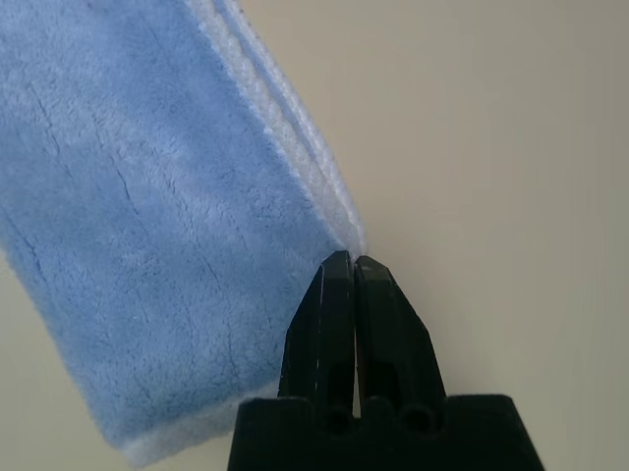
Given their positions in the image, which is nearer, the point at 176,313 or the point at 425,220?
the point at 176,313

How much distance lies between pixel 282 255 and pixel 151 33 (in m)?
0.091

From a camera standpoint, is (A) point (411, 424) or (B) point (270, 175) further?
(B) point (270, 175)

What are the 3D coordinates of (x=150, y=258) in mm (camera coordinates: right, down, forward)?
(-52, 8, 127)

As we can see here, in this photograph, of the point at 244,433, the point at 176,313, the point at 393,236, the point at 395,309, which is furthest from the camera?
the point at 393,236

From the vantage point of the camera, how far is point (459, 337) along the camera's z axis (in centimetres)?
18.1

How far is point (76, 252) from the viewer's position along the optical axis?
0.400 ft

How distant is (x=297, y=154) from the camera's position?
0.480 feet

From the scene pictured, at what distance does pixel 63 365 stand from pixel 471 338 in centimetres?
16.8

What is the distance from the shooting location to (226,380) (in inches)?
5.11

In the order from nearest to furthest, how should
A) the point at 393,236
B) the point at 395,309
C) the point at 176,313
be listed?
the point at 395,309, the point at 176,313, the point at 393,236

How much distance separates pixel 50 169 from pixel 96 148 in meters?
0.015

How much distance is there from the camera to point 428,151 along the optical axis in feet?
0.631

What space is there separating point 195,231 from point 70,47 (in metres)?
0.076

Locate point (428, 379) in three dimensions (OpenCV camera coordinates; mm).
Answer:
(23, 28, 74)

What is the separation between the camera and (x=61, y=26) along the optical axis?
0.433 ft

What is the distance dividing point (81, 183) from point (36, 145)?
19mm

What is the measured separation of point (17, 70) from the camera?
12.8cm

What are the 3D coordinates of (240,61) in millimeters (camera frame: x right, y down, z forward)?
(-26, -66, 146)

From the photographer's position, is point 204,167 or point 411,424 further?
point 204,167

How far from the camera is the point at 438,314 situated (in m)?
0.179

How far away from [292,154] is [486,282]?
11.8cm

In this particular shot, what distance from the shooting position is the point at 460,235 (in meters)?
0.190
